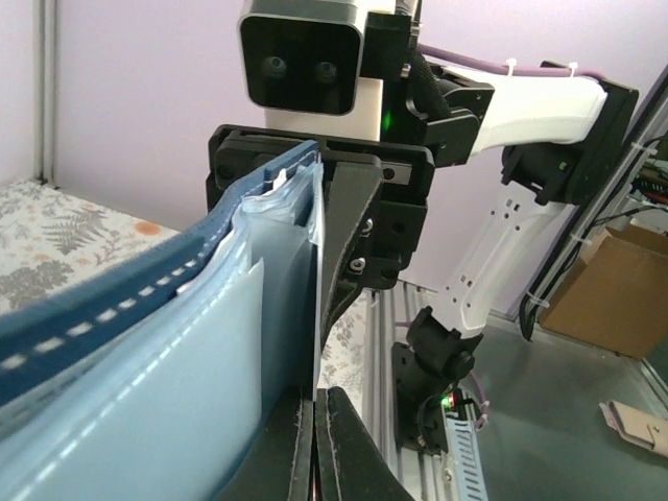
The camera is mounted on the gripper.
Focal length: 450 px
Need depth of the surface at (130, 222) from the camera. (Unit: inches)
About 32.2 in
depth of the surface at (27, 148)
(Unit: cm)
About 82.2 cm
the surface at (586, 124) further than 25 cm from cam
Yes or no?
Yes
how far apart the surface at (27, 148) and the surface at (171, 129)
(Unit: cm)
About 28.1 cm
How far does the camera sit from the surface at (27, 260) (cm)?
About 64.5 cm
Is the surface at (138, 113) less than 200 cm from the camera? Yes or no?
Yes
